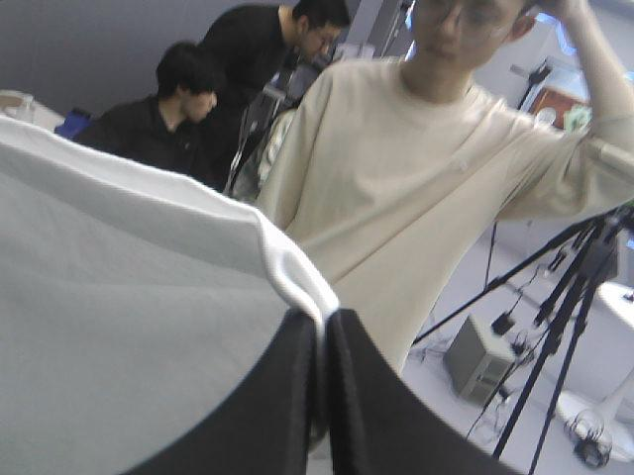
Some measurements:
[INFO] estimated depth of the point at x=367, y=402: 3.1 in
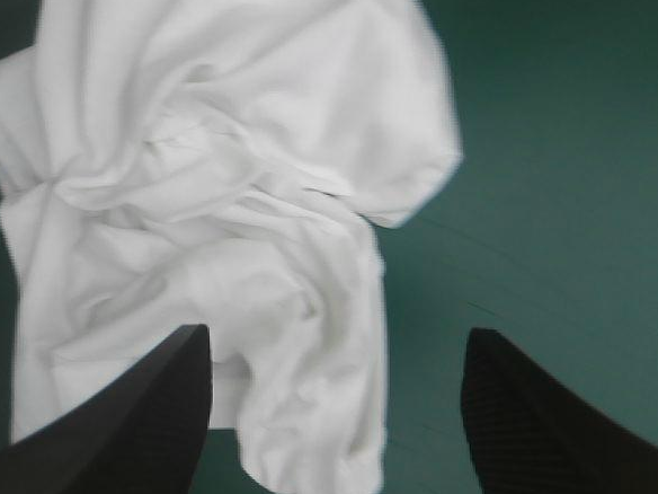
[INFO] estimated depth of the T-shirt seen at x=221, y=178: 9.4 in
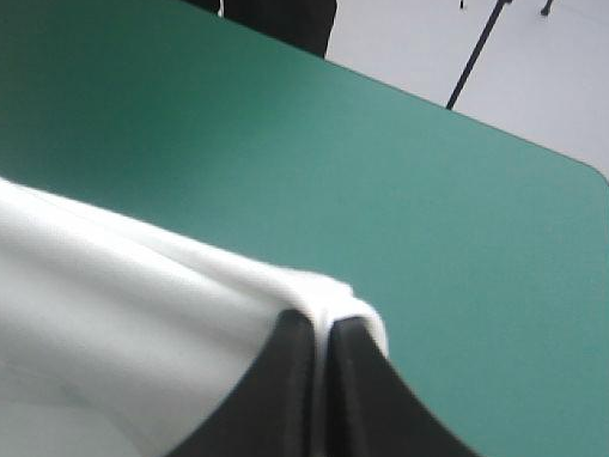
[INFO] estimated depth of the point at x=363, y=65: 69.4 in
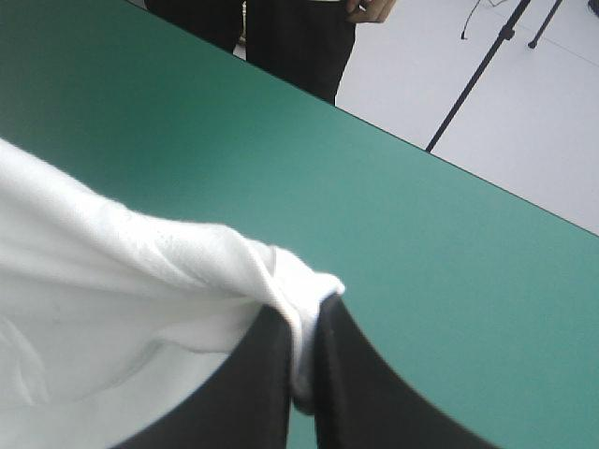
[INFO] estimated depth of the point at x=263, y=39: 27.8 in
